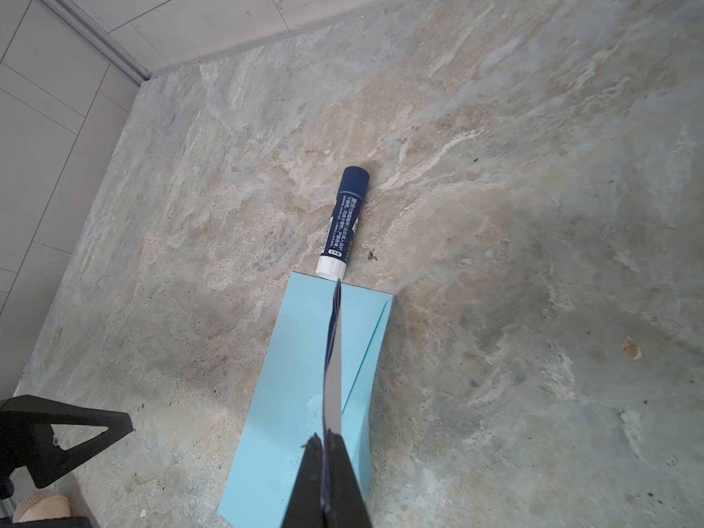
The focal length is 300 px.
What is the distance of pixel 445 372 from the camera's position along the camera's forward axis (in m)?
0.22

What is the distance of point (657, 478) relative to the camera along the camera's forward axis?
16.6 centimetres

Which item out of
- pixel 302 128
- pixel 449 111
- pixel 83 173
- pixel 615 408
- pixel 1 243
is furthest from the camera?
pixel 83 173

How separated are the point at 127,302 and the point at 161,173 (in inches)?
7.89

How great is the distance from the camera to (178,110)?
1.638ft

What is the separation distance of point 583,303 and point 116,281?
56.1 cm

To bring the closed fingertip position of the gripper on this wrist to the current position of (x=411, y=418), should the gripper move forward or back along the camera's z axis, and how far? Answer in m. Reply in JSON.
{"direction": "forward", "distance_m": 0.127}

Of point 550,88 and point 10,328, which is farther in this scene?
point 10,328

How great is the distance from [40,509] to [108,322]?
21.8cm

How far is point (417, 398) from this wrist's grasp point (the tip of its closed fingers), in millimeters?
146

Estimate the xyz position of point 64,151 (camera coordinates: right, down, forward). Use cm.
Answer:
(-56.3, -20.7, 54.1)

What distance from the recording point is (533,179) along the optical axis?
0.24 meters

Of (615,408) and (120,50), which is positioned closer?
(615,408)

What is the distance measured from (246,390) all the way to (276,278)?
0.11m

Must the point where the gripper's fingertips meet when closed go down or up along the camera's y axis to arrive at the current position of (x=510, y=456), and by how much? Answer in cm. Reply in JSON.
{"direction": "down", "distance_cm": 5.8}

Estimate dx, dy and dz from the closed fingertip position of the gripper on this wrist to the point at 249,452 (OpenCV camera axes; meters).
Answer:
(-0.085, 0.106, 0.166)

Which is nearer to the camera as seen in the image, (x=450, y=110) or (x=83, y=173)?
(x=450, y=110)

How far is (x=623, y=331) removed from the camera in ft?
0.63

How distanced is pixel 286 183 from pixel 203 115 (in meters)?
0.24

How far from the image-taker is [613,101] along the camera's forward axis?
235 millimetres

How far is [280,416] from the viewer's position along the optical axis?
0.840 feet

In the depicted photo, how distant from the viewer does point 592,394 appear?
0.19m

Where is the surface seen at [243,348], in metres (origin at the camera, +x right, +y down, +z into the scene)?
(-0.115, 0.083, 0.295)

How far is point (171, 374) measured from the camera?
325 millimetres

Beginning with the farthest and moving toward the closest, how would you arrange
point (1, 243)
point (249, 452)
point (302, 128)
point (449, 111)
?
point (1, 243)
point (302, 128)
point (449, 111)
point (249, 452)

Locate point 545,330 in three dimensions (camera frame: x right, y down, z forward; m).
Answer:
(0.125, 0.042, 0.205)

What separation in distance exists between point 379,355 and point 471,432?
0.08m
